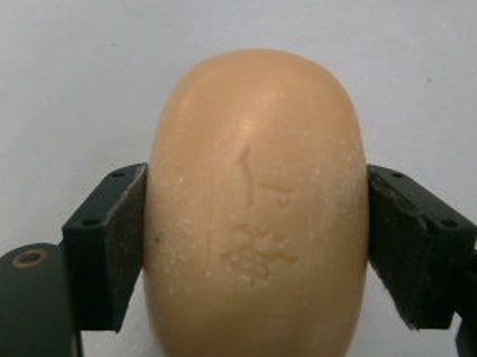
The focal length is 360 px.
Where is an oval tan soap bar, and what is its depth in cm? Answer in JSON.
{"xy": [256, 223], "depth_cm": 7.6}
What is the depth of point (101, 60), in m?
0.165
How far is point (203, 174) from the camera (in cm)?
7.9
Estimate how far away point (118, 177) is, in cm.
9.1
